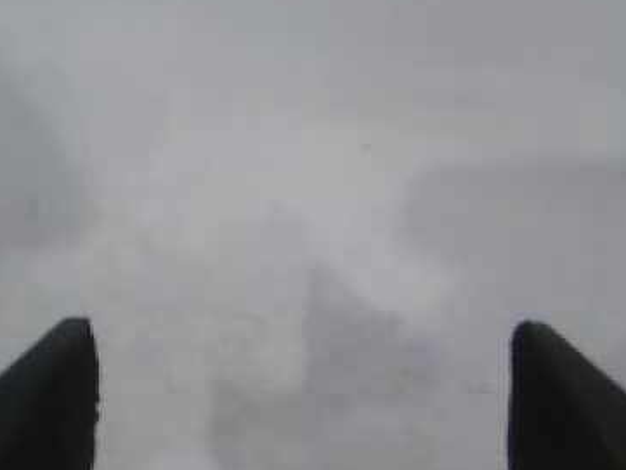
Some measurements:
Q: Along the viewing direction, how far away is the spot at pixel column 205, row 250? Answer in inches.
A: approximately 10 inches
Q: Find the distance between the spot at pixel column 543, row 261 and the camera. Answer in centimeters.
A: approximately 23 centimeters
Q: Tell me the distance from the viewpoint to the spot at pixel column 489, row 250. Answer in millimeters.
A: approximately 233 millimeters
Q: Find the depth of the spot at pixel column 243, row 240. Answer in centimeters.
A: approximately 25 centimeters
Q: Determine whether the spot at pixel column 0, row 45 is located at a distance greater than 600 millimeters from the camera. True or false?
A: false
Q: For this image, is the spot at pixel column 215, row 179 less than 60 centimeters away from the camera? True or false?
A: true
